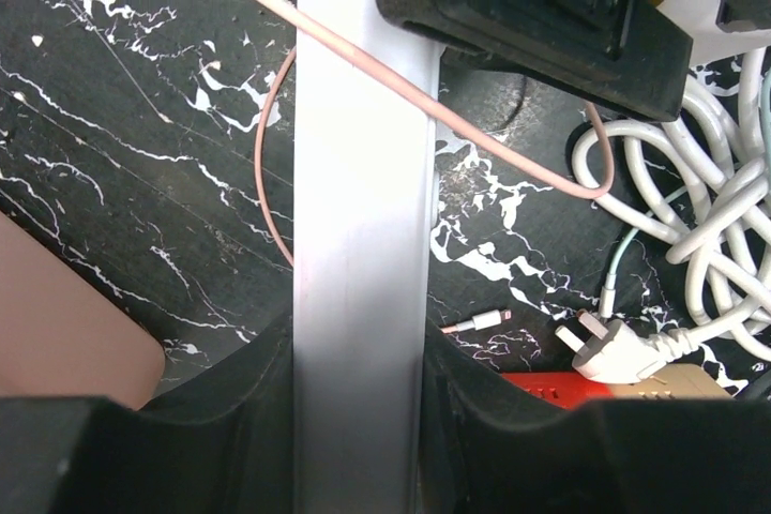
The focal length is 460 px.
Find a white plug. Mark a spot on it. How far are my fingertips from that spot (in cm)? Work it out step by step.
Where the fingertips would meet: at (357, 316), depth ≈ 14.9 cm
White plug: at (621, 358), depth ≈ 22.7 cm
Forward = object depth - fingertip depth = 22.7 - 14.9 = 7.8 cm
Right of the fingertips ≈ 12.9 cm
Down from the fingertips ≈ 3.0 cm
Distance = √(forward² + right² + down²) = √(7.8² + 12.9² + 3.0²) = 15.4 cm
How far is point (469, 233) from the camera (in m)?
0.239
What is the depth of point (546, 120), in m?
0.221
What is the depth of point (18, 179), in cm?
22.2
